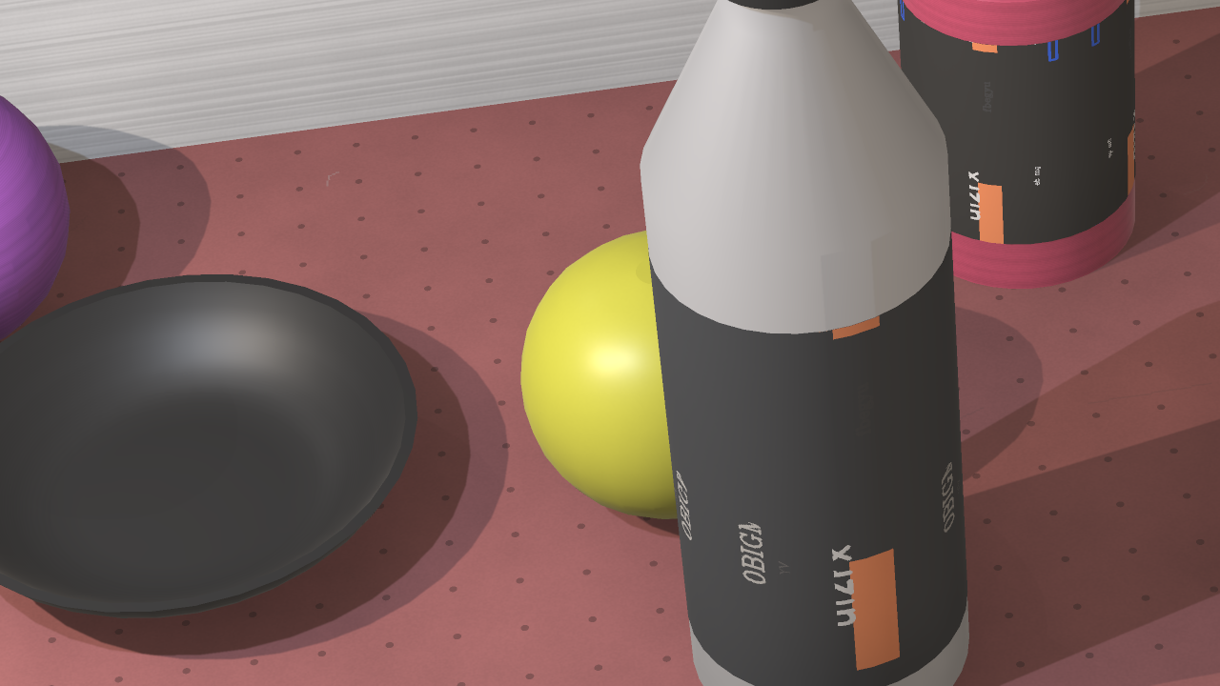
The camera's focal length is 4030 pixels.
> For this image, determine the depth of the bowl @ (192, 442). Answer in cm.
about 101.6 cm
> Could you check if the spot at pixel (701, 232) is closer to the camera than 48 cm?
no
> What distance is the spot at pixel (249, 429) from the camera at? Answer in cm.
about 101.8 cm
> At what distance from the camera does the spot at pixel (965, 353) appear? Answer in cm.
about 102.1 cm
> I'd like the distance from the camera to the spot at pixel (887, 218). Answer in cm.
about 83.1 cm
> Check whether the spot at pixel (921, 348) lies at a greater depth than the spot at pixel (335, 69).
no
> Estimate the distance from the camera to the spot at pixel (314, 466). Answer in cm.
about 100.5 cm
